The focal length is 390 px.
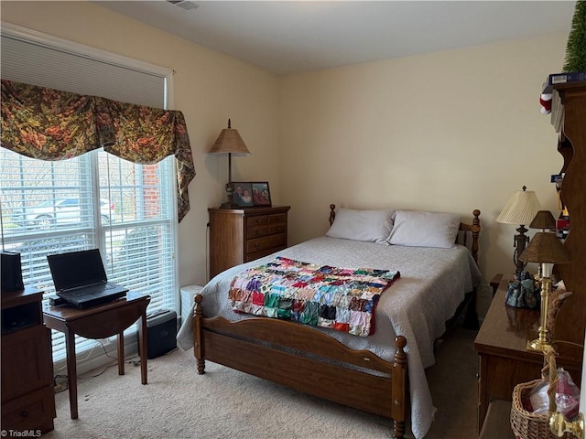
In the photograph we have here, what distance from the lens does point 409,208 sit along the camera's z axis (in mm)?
3959

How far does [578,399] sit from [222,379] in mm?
2131

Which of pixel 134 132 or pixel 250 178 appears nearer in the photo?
pixel 134 132

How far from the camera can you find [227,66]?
3.83m

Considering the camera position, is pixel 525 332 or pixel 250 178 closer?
pixel 525 332

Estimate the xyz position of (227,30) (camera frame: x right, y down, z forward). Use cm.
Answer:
(-52, -151, 315)

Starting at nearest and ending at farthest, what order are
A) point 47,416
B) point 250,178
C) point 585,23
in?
point 585,23, point 47,416, point 250,178

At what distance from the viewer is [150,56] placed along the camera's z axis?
3100 mm

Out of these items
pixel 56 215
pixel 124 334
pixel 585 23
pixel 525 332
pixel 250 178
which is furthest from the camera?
pixel 250 178

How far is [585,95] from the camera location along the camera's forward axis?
1.25m

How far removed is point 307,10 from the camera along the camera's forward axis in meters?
2.78

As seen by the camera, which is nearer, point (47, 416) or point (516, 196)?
point (47, 416)

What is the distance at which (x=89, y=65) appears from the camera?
2.70m

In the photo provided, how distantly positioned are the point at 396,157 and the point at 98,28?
279 cm

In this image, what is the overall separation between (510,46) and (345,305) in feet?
9.24

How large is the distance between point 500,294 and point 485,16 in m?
2.02

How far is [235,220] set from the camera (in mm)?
3566

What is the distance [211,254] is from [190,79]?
1.60 meters

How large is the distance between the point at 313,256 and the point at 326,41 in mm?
1861

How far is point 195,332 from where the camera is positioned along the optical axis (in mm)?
2631

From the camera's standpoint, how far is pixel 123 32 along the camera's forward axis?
9.49 ft

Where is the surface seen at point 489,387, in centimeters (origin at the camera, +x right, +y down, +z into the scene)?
(79, 68, 159)

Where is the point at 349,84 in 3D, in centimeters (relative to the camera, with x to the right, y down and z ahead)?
(59, -142, 416)
